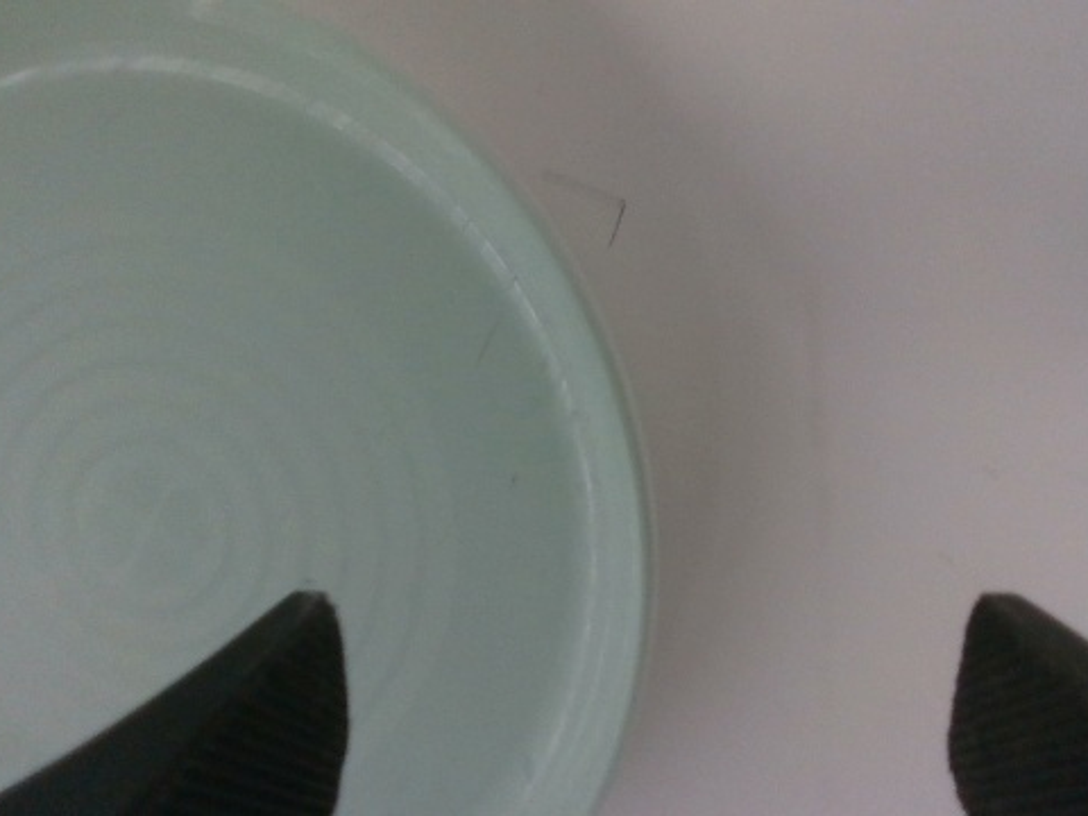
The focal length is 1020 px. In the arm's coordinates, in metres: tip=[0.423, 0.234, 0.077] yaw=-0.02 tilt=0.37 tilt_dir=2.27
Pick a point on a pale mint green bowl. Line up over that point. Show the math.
Pale mint green bowl: at (241, 386)
Where the gripper would land: (711, 568)
Gap right in the picture ≈ -0.083 m
Gap up in the picture ≈ 0.029 m
Picture right, in the arm's axes = (cos(yaw), sin(yaw)) = (cos(-0.02), sin(-0.02)) = (1.000, -0.020)
Picture up, in the arm's axes = (-sin(yaw), cos(yaw)) = (0.020, 1.000)
Move = gap right × picture right + gap up × picture up = -0.083 × (1.000, -0.020) + 0.029 × (0.020, 1.000) = (-0.082, 0.031) m
Goal = tip + move = (0.423, 0.234) + (-0.082, 0.031) = (0.341, 0.265) m
Length of the move = √((-0.082)² + 0.031²) = 0.088 m
Lined up before the move (within 0.02 m)? 0.088 ≥ 0.02, so no
